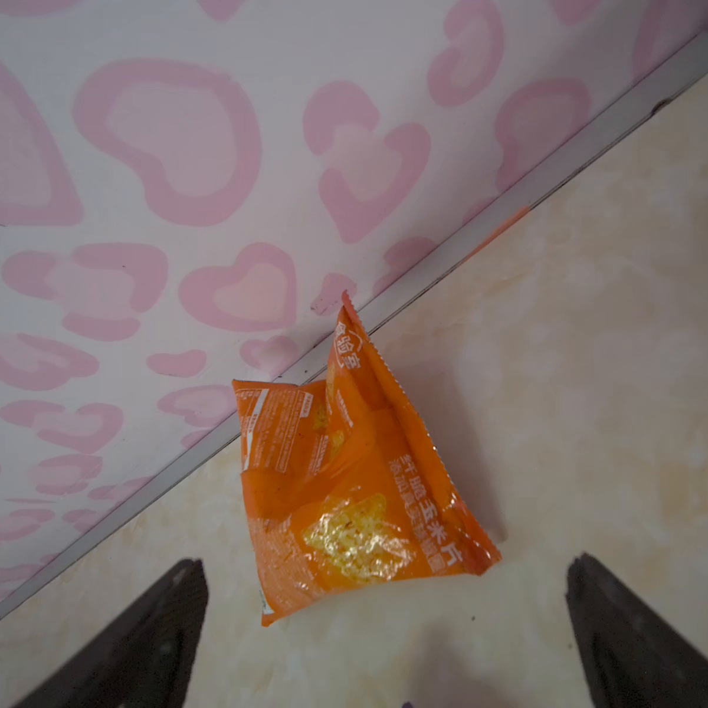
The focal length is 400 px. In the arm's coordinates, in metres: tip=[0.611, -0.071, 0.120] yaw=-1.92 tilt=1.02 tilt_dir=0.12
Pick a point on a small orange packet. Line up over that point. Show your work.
Small orange packet: at (357, 512)
Going straight down, the gripper lands at: (517, 560)
Gap right in the image ≈ -0.051 m
Gap up in the image ≈ 0.018 m
Image right, in the arm's axes = (cos(yaw), sin(yaw)) = (cos(-1.92), sin(-1.92)) = (-0.342, -0.940)
Image up, in the arm's axes = (-sin(yaw), cos(yaw)) = (0.940, -0.342)
Move = gap right × image right + gap up × image up = -0.051 × (-0.342, -0.940) + 0.018 × (0.940, -0.342) = (0.034, 0.042) m
Target = tip + move = (0.611, -0.071) + (0.034, 0.042) = (0.645, -0.029) m
Length of the move = √(0.034² + 0.042²) = 0.054 m
Lined up before moving (within 0.02 m)? 0.054 ≥ 0.02, so no
